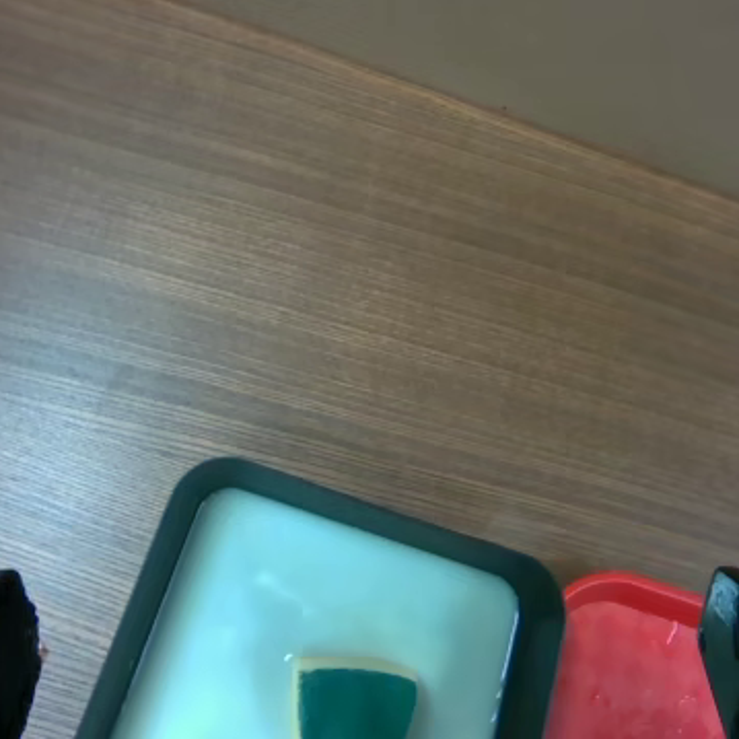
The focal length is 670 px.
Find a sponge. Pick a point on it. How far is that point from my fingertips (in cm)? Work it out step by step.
Where the fingertips would meet: at (363, 606), depth ≈ 9.5 cm
Sponge: at (357, 694), depth ≈ 28.9 cm
Forward = object depth − fingertip depth = 28.9 − 9.5 = 19.4 cm
Right of the fingertips ≈ -0.5 cm
Down from the fingertips ≈ 10.7 cm
Total distance = √(forward² + right² + down²) = √(19.4² + (-0.5)² + 10.7²) = 22.2 cm
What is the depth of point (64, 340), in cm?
35.7
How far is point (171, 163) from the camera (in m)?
0.401
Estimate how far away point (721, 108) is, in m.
0.393
